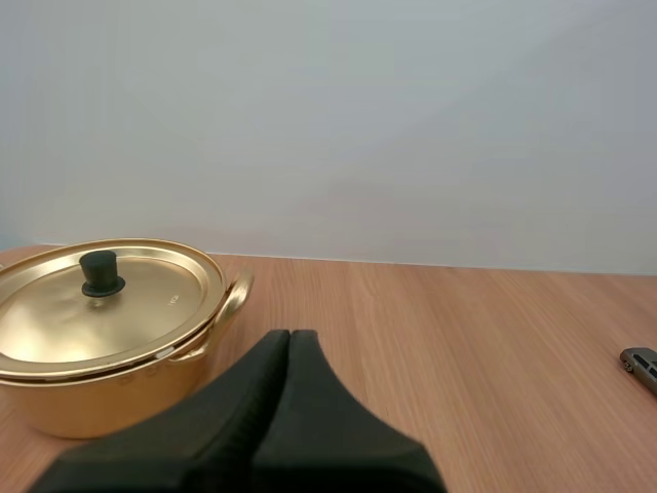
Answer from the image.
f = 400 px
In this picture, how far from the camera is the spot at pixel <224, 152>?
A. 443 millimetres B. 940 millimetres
A
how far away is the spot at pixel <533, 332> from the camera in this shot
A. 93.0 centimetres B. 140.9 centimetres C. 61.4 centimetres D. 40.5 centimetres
D
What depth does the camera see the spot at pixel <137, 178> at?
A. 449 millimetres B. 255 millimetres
A
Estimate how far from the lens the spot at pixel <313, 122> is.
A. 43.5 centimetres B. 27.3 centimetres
A
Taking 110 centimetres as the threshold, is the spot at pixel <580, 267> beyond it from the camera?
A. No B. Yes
A
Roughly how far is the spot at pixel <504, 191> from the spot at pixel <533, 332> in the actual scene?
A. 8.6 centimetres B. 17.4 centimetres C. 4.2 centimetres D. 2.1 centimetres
B
